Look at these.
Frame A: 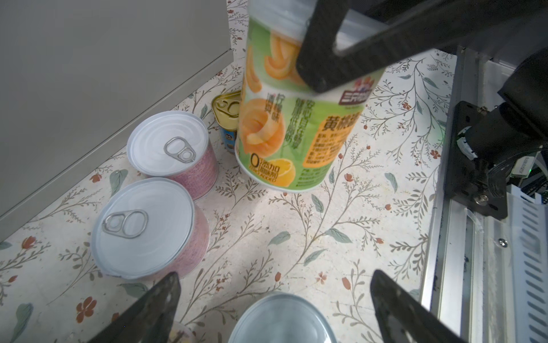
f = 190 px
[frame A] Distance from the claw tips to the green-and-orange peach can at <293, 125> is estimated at 73 mm.
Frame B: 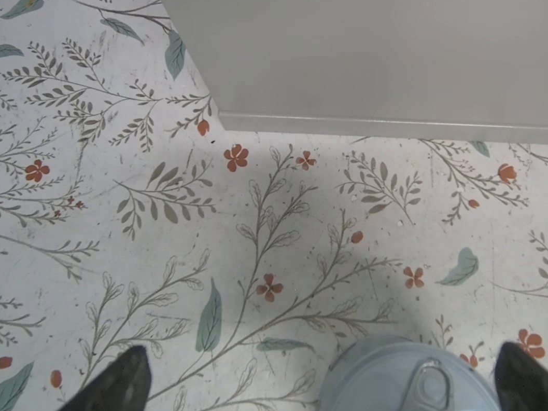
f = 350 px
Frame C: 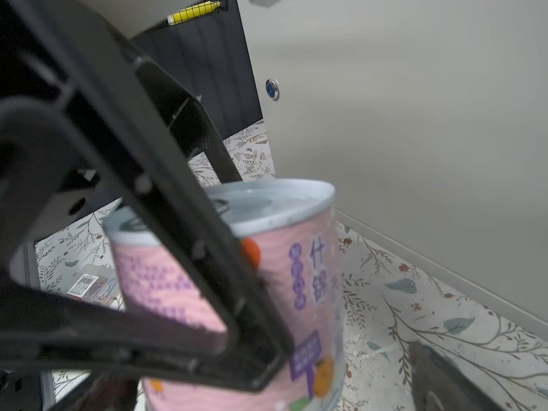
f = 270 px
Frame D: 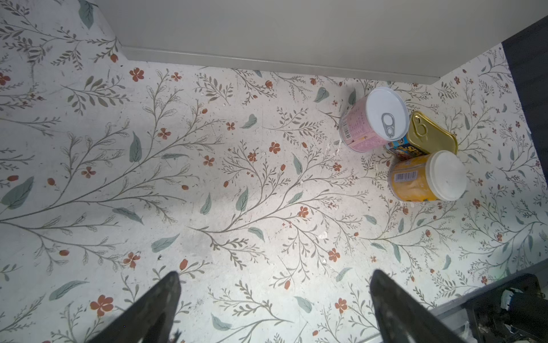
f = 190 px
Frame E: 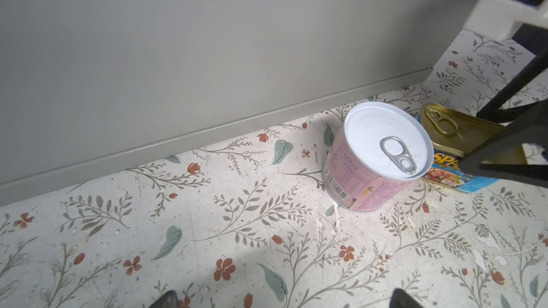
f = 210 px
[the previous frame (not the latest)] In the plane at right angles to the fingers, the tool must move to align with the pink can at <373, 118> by 138 mm right and 30 mm up.
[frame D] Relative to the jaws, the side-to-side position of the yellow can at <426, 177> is 213 mm right.
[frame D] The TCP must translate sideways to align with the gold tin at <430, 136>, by 250 mm right.
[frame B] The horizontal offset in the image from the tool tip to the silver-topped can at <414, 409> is 36 mm right.
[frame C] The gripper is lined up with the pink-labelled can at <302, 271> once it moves 7 mm right and 42 mm up.
